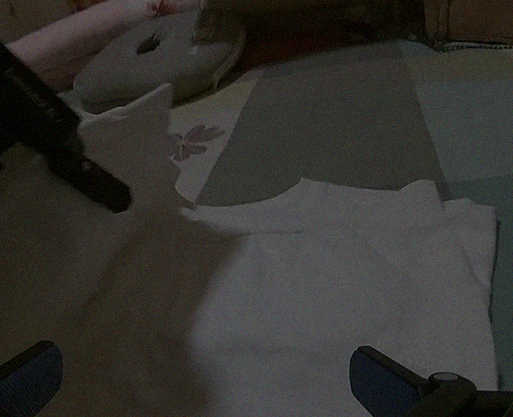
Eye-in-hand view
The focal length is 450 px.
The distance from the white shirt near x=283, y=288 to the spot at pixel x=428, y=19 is 0.624 meters.
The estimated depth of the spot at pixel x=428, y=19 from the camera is 0.691 meters.
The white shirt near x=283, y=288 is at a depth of 0.286 meters.
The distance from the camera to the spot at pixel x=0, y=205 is 0.219 meters.
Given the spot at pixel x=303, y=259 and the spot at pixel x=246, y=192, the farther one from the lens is the spot at pixel x=246, y=192.
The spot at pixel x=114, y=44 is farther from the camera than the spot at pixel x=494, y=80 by 0.316 meters.
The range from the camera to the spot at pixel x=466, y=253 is 0.275 meters.
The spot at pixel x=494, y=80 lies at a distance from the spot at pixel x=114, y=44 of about 0.693 meters.
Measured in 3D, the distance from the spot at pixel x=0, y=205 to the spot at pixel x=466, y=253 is 0.287 meters.
